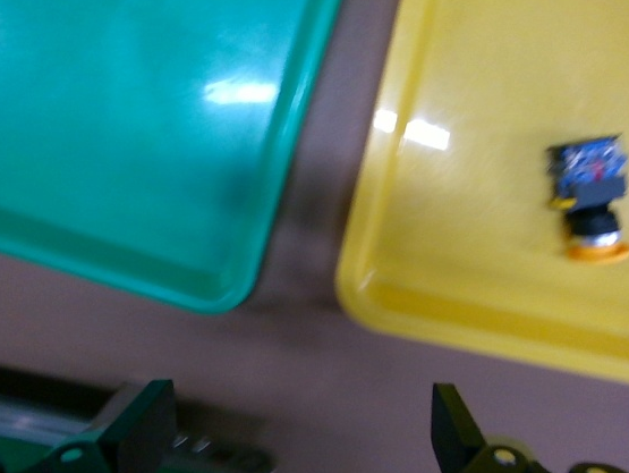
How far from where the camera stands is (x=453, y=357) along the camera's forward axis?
315 mm

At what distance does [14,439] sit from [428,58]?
33.3 centimetres

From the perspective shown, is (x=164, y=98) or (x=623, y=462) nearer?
(x=164, y=98)

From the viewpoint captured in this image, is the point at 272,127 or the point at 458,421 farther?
the point at 272,127

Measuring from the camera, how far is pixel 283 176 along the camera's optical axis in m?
0.272

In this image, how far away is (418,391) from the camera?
32.1cm

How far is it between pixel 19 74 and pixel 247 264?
0.187 meters

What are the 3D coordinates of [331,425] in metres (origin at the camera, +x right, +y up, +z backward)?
(0.013, -0.142, -0.328)

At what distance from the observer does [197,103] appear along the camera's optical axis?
28.4cm

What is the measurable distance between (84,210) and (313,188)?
0.505ft

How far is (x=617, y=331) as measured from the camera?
0.306 meters

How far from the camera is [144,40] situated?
0.907 feet

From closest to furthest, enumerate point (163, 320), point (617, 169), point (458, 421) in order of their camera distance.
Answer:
point (458, 421) < point (617, 169) < point (163, 320)

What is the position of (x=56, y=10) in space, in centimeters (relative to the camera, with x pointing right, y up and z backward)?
(-15.8, 13.8, -27.4)

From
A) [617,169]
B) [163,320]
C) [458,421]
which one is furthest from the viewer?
[163,320]

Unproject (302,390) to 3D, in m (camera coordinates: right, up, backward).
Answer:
(-0.009, -0.113, -0.323)

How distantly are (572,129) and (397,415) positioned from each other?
0.236 m

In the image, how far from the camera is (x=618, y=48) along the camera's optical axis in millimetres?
267

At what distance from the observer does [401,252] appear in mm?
298

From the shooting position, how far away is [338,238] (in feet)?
0.980

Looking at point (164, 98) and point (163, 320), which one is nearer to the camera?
point (164, 98)

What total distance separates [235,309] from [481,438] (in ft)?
0.724

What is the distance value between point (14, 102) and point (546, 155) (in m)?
0.347
